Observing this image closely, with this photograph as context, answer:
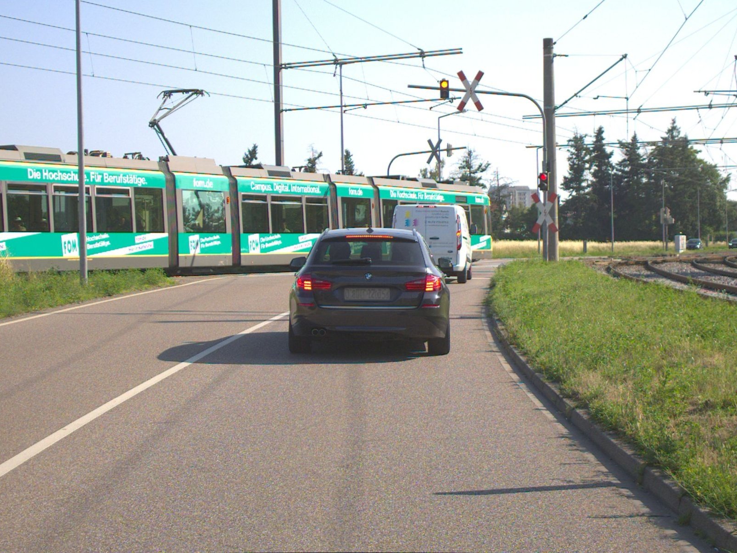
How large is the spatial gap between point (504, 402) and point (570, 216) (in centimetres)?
3866

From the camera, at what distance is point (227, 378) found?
1536cm

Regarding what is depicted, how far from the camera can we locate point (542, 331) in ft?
62.8

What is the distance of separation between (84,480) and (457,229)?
99.4 ft

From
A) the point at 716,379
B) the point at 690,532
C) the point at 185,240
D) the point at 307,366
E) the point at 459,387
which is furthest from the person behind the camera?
the point at 185,240

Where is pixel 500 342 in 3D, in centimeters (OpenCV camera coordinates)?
(169, 83, 2023)

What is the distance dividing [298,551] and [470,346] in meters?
12.3

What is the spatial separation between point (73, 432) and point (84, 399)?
6.68 feet

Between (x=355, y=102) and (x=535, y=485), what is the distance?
196ft

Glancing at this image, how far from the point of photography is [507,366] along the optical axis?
1683cm

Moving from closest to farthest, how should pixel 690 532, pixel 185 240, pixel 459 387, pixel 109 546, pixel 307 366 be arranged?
pixel 109 546 < pixel 690 532 < pixel 459 387 < pixel 307 366 < pixel 185 240

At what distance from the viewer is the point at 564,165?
169ft

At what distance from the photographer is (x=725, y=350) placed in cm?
1321

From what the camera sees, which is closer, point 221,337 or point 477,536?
point 477,536

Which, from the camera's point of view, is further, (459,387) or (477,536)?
(459,387)

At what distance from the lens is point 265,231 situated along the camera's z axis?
4883 cm

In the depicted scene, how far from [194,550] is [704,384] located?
5.26 meters

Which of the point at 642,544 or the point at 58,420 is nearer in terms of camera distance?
the point at 642,544

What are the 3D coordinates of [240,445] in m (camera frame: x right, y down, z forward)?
(-0.88, 1.15, 10.83)

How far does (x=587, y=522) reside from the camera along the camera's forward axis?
822 cm

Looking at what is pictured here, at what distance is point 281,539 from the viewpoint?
25.2 feet

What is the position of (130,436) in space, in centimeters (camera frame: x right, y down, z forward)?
(-170, 113, 1119)

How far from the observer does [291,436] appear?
445 inches
